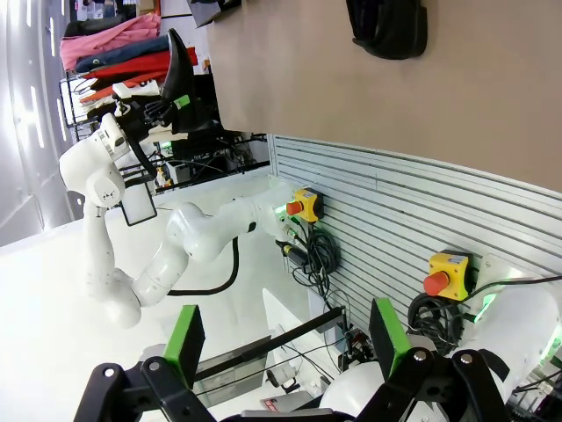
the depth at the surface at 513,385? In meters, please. approximately 0.319 m
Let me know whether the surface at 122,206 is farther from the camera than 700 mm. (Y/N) Y
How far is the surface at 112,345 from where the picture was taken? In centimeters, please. approximately 147.7 cm
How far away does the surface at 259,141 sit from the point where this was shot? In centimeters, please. approximately 292.3 cm
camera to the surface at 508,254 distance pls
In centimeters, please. approximately 45.3 cm
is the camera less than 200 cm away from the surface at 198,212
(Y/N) Y
